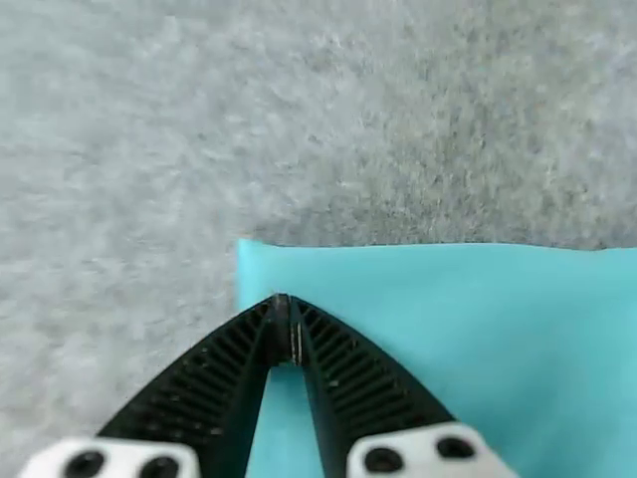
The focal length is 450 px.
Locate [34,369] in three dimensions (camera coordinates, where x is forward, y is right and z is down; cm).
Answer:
(14.0, -8.4, 4.2)

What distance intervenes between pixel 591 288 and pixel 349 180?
0.247 ft

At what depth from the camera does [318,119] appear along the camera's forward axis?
14.7 centimetres

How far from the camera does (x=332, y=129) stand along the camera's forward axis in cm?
14.7

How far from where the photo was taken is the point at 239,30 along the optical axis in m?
0.148

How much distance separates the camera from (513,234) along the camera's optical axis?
0.149m

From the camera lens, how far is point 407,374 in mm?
96

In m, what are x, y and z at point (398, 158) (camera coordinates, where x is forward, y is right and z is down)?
(0.148, 0.030, -0.025)

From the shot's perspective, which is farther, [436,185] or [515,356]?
[436,185]

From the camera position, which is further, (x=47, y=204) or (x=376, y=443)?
(x=47, y=204)

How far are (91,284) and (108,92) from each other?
61mm

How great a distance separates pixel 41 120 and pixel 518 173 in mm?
155

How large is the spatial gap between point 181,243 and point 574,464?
0.127 m

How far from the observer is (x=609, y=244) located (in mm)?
150

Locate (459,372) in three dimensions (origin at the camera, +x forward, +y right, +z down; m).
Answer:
(0.122, 0.041, 0.037)

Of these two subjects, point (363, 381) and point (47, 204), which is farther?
point (47, 204)

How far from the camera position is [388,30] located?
5.88 inches

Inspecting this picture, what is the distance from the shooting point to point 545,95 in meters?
0.151

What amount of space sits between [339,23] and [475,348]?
0.358 ft

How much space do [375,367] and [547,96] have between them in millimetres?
112

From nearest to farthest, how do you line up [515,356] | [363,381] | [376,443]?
[376,443] → [363,381] → [515,356]

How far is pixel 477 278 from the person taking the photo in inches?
5.03

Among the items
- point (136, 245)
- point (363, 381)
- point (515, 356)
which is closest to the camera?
point (363, 381)
